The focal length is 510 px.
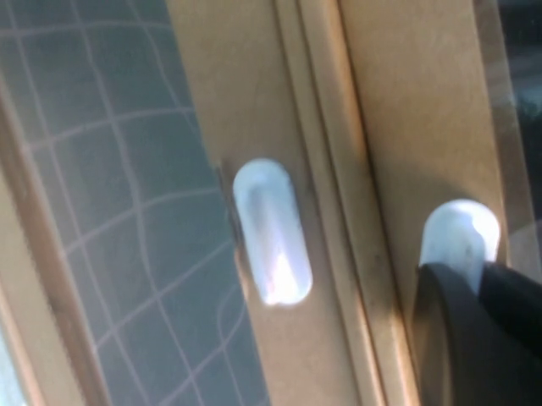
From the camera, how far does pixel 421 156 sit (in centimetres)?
11.2

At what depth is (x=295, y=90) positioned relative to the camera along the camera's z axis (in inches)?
4.64

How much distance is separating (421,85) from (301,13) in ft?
0.099

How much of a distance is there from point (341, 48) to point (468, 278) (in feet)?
0.184

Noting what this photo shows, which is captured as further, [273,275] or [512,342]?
[273,275]

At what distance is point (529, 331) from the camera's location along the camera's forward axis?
0.086 meters

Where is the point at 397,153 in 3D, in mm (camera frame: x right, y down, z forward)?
(30, -12, 114)

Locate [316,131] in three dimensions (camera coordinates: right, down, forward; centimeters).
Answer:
(1.2, -1.8, 11.9)

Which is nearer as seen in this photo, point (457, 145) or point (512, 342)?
point (512, 342)

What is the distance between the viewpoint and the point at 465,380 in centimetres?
6.5

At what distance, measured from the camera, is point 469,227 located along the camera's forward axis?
10.7 cm

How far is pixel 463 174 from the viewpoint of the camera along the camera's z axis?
110 mm

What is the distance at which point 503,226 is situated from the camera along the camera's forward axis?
0.363ft

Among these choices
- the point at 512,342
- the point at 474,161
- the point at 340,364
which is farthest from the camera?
the point at 340,364

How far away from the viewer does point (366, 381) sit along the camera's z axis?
0.438ft

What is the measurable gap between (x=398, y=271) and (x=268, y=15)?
2.62 inches

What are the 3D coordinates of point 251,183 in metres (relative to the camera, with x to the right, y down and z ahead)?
(-0.003, -0.006, 0.123)

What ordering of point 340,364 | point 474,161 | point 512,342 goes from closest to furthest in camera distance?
point 512,342 → point 474,161 → point 340,364

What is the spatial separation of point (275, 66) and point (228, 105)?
16 mm

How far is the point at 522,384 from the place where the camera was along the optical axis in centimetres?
6.3

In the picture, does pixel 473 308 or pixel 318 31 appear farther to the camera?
pixel 318 31

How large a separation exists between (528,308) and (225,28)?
0.087 meters
